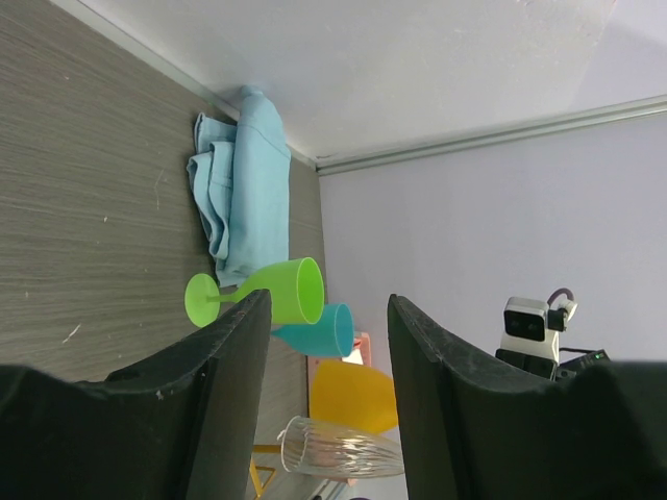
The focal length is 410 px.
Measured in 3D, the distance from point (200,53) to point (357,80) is 0.254 m.
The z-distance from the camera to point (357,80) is 0.683 m.
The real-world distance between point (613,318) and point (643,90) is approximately 0.465 m.
